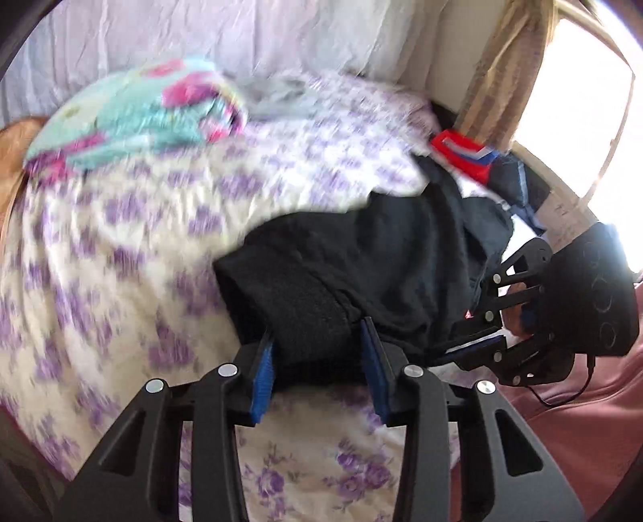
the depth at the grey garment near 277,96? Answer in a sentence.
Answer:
The camera sees the grey garment near 277,96 at a depth of 0.543 meters.
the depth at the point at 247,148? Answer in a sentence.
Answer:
The camera sees the point at 247,148 at a depth of 0.376 meters.
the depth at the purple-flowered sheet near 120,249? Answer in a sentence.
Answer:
The camera sees the purple-flowered sheet near 120,249 at a depth of 0.193 meters.
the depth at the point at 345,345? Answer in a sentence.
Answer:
The camera sees the point at 345,345 at a depth of 0.120 meters.
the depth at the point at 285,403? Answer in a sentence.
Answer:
The camera sees the point at 285,403 at a depth of 0.153 meters.
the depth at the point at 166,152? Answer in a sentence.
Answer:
The camera sees the point at 166,152 at a depth of 0.323 meters.
